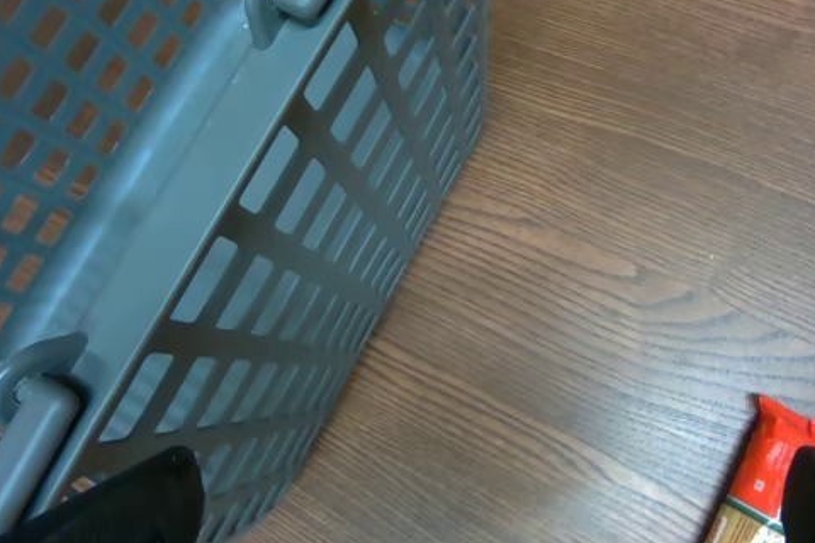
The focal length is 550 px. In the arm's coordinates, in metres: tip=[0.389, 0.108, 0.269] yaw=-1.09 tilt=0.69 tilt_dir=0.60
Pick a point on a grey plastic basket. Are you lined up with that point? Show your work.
Grey plastic basket: pixel (207, 136)
Going straight down, the gripper lands at: (521, 430)
Gap right in the picture ≈ -0.067 m
Gap up in the picture ≈ 0.075 m
Picture right, in the arm's axes = (cos(yaw), sin(yaw)) = (cos(-1.09), sin(-1.09)) = (0.462, -0.887)
Picture up, in the arm's axes = (-sin(yaw), cos(yaw)) = (0.887, 0.462)
Move = gap right × picture right + gap up × picture up = -0.067 × (0.462, -0.887) + 0.075 × (0.887, 0.462) = (0.036, 0.094) m
New position = tip + move = (0.389, 0.108) + (0.036, 0.094) = (0.425, 0.202) m
Length of the move = √(0.036² + 0.094²) = 0.101 m
Lined up (within 0.02 m)? 0.101 ≥ 0.02, so no
